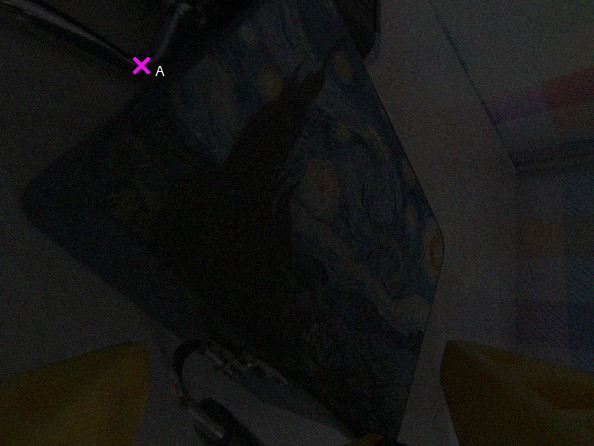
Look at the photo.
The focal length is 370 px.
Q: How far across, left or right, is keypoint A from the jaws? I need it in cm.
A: left: 6.4 centimeters
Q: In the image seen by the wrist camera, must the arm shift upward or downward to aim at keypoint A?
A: up
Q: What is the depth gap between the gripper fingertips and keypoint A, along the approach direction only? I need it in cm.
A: about 10.0 centimeters
